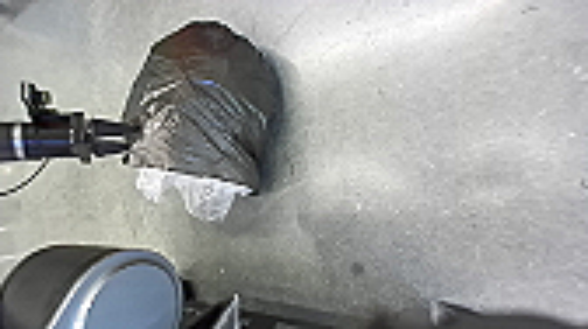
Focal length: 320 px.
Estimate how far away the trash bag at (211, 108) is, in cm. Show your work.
Actual size ≈ 22.9 cm
Endpoints: (133, 89), (266, 121)
Apparent size = √((266 - 133)² + (121 - 89)²) = 137 px
Depth = focal length × actual size / apparent size = 320 × 22.9 / 137 = 53.5 cm
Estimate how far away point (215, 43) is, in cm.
54.9
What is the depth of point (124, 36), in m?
0.94
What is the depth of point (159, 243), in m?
0.85
